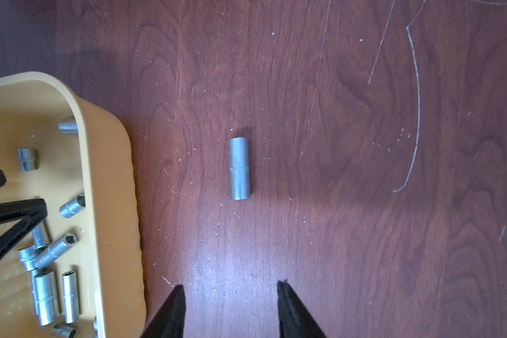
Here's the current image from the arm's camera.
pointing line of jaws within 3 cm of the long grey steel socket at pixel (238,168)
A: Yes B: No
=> A: Yes
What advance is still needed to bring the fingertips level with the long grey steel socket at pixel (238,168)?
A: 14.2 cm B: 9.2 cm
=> B: 9.2 cm
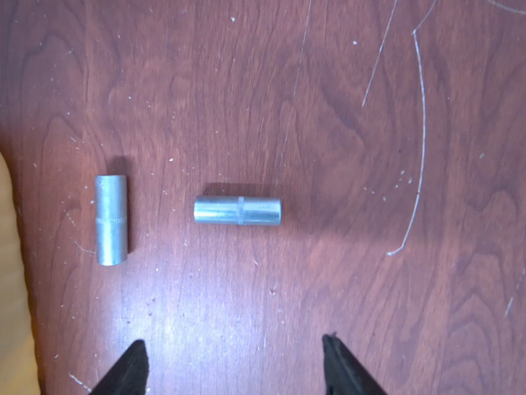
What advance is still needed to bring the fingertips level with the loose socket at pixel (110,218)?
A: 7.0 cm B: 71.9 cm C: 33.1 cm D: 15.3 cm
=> A: 7.0 cm
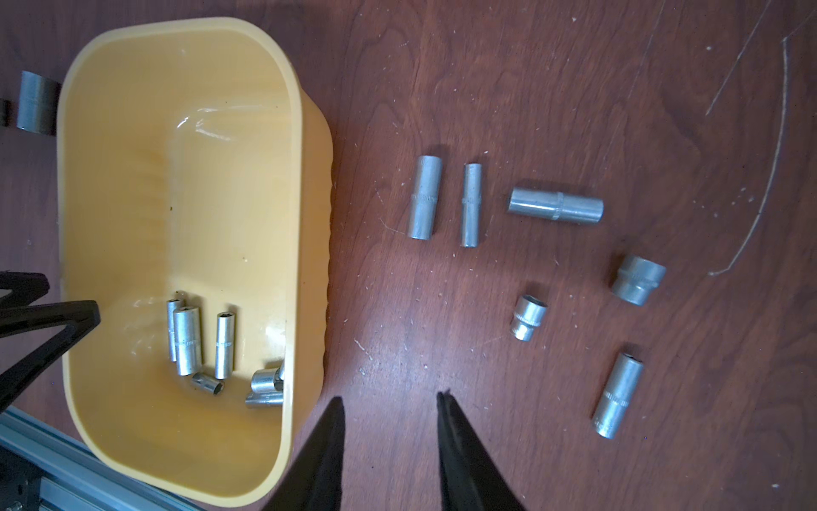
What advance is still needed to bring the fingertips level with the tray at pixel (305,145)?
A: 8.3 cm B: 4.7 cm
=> A: 8.3 cm
